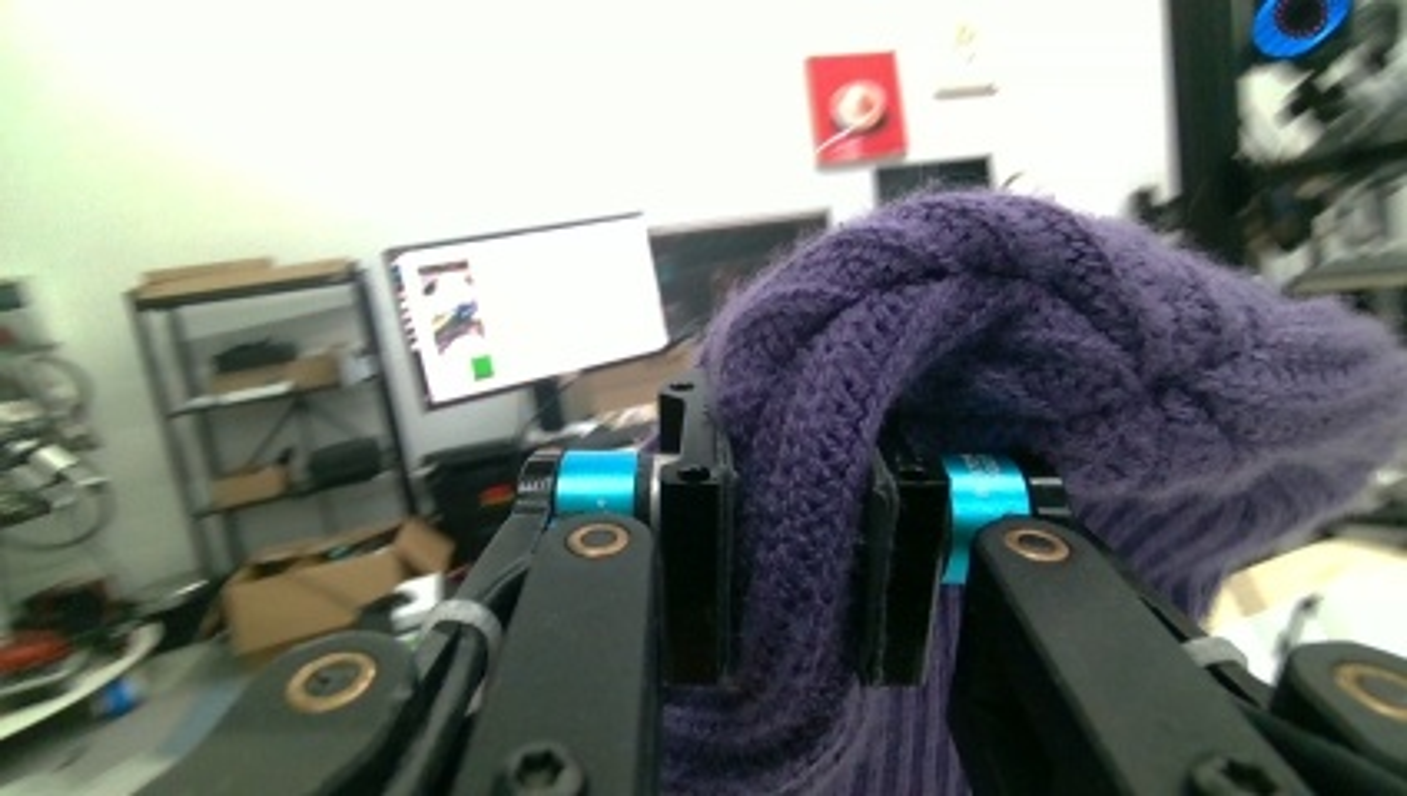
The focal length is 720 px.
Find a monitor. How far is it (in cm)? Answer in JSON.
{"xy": [525, 303], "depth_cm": 168.5}
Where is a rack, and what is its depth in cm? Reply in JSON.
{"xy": [214, 406], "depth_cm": 259.7}
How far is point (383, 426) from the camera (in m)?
2.92
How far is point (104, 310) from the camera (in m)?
2.58
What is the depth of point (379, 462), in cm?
274.0
